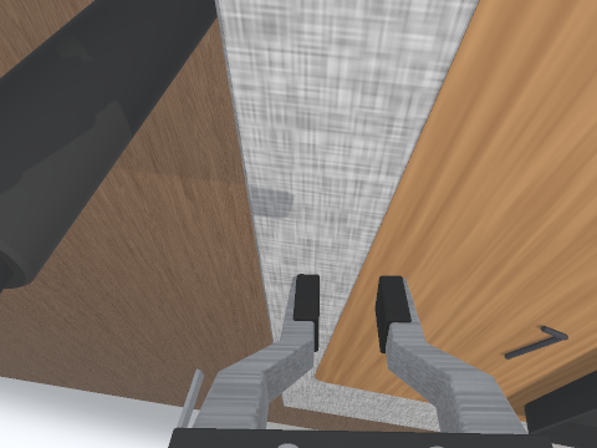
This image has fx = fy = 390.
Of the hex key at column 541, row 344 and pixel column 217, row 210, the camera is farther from pixel column 217, row 210.
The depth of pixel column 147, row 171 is 141 centimeters.
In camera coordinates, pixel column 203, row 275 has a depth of 194 centimeters.
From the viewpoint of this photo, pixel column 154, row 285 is 212 centimeters away.
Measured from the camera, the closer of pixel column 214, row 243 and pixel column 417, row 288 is pixel column 417, row 288.
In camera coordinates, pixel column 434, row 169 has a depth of 15 centimeters.
